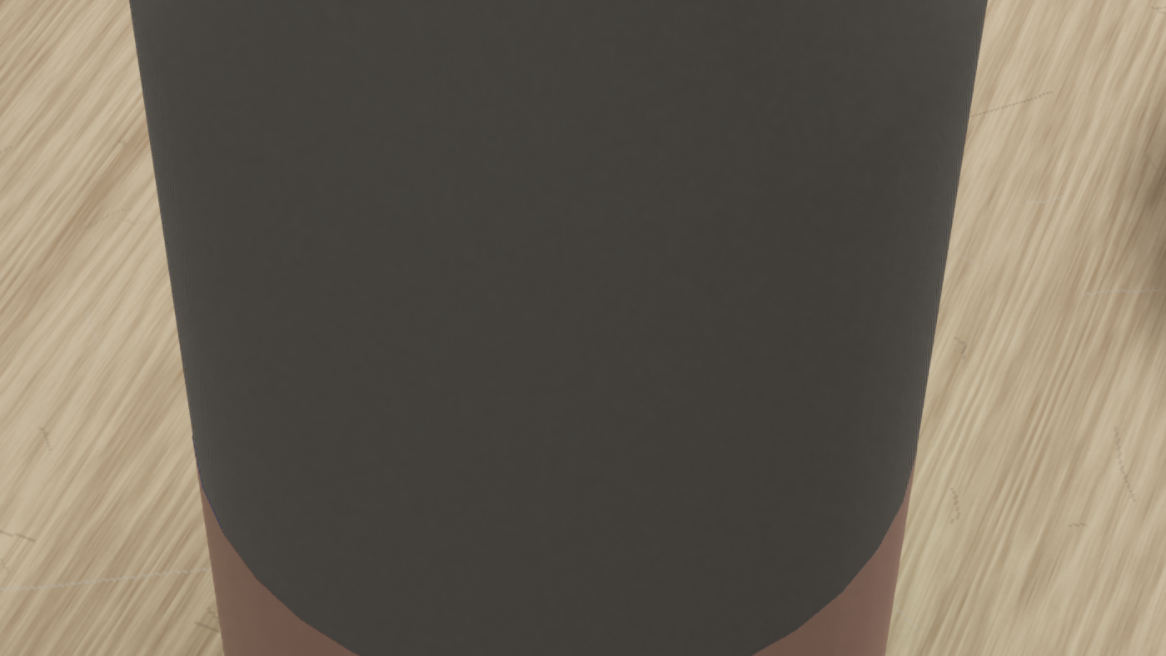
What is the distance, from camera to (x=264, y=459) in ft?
1.02

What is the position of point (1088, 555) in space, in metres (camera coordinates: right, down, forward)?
(0.093, 0.042, 0.527)

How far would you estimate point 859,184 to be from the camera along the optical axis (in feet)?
0.90

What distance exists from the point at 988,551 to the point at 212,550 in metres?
0.22

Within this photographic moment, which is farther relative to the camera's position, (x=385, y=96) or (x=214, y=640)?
(x=214, y=640)

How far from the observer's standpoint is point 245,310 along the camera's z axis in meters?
0.29

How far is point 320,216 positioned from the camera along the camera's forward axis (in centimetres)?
27.0

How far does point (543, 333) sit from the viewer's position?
0.27 metres

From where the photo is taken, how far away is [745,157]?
264 millimetres

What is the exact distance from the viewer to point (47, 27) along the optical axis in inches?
24.26

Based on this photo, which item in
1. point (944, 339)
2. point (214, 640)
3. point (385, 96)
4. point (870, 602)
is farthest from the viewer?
point (944, 339)

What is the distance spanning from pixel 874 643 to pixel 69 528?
0.22 m

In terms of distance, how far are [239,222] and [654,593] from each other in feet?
0.21

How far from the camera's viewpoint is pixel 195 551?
0.53m

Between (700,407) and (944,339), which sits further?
(944,339)

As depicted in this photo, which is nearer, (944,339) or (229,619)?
(229,619)

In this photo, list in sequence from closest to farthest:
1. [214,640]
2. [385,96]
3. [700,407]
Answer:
[385,96] → [700,407] → [214,640]

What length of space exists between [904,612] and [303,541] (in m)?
0.22

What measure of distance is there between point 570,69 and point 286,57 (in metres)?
0.03

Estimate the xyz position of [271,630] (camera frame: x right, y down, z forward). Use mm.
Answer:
(-36, 35, 337)

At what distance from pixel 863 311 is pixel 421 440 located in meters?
0.05

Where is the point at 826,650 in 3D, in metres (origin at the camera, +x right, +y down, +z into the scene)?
(0.029, 0.038, 0.338)

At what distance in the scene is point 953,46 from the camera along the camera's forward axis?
27.7 centimetres
